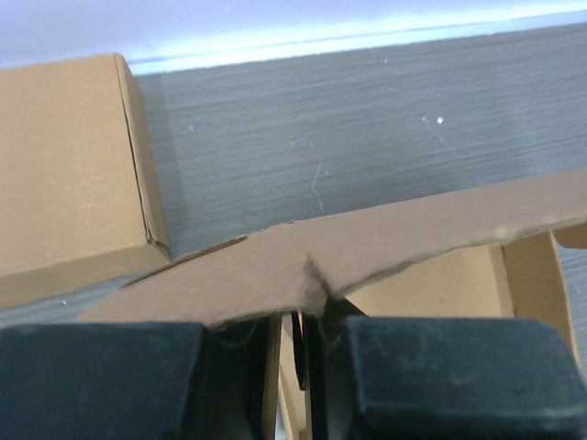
How far ahead along the tool axis is the brown cardboard box at 83,224 from the TCP? Answer in m. A rough figure will do. Reply in plain English.

Roughly 0.10 metres.

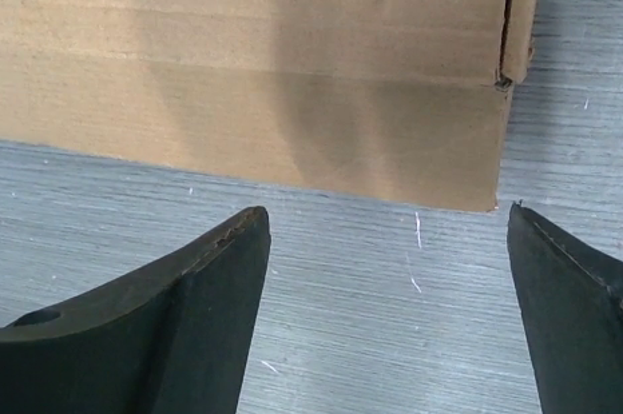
How far ahead along the tool axis is the brown cardboard box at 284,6 from the TCP? Answer in m. A rough figure will do. Reply in plain English.

Roughly 0.03 metres.

